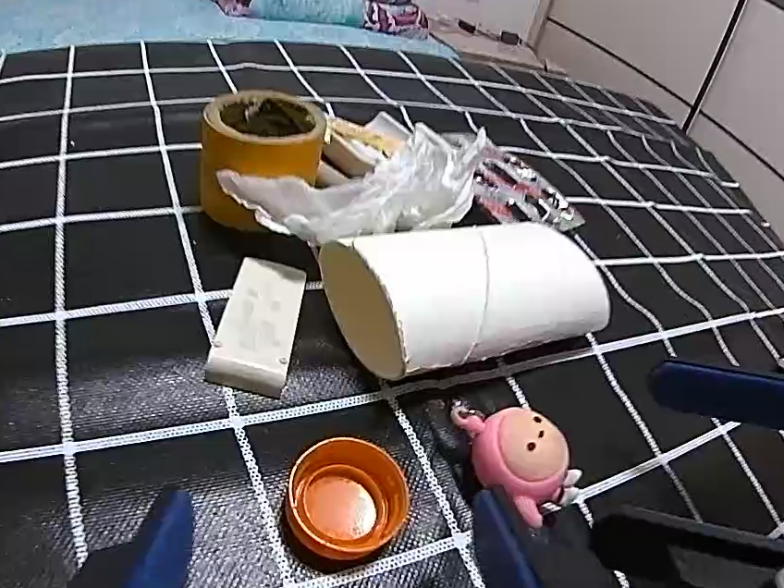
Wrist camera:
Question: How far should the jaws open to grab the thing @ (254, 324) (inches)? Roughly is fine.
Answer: It's about 1 in across.

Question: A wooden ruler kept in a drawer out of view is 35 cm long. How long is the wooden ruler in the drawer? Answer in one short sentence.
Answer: The wooden ruler is 35 cm long.

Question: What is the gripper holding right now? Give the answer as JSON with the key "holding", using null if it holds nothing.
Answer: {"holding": null}

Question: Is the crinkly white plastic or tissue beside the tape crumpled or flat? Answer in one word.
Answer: Crumpled

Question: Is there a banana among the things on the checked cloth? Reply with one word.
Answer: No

